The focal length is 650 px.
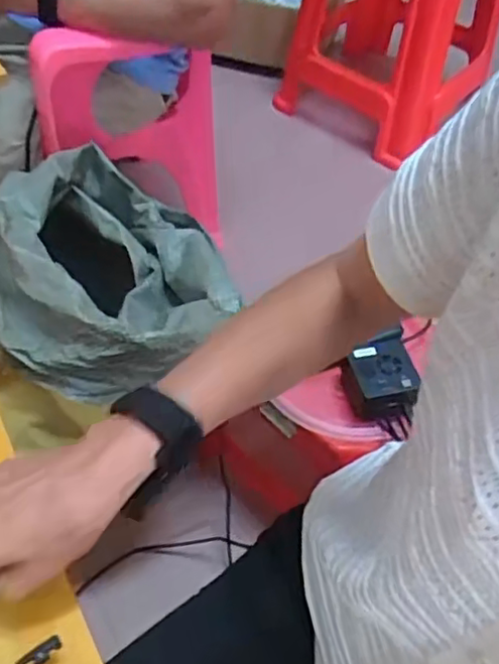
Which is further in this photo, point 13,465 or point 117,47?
point 117,47

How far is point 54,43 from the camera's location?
0.79 metres

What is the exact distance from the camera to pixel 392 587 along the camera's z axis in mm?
326

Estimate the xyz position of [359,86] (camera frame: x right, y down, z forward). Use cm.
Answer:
(24.3, -54.2, 149.0)

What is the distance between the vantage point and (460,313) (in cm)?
29.9

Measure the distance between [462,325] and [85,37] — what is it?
67.3 centimetres

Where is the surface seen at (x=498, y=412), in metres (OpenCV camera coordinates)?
(0.100, 0.033, 0.261)

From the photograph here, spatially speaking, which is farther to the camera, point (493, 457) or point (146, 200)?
point (146, 200)

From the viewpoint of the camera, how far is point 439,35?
140.1 centimetres

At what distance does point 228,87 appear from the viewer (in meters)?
1.67

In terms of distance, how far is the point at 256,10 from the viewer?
1.51m

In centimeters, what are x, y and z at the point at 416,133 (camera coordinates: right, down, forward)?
(39.4, -46.5, 157.8)

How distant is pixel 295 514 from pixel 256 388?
19.0cm

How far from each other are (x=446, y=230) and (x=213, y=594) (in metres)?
0.36

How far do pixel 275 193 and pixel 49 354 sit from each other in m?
1.59

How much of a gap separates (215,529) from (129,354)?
454mm

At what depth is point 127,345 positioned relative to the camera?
1.869 ft

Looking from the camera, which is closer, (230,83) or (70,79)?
(70,79)

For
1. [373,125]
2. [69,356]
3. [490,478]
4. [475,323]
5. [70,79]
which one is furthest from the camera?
[373,125]

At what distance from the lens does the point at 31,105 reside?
0.88m

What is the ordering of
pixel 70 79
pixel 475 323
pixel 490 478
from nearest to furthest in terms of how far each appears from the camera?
pixel 490 478 → pixel 475 323 → pixel 70 79

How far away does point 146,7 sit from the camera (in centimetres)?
81.0

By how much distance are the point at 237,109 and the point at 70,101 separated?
37.00 inches
